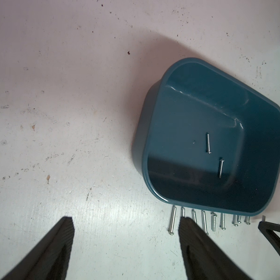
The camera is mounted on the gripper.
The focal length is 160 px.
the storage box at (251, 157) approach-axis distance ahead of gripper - 17.8 centimeters.
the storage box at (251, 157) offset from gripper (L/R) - 23.4 centimeters to the right.
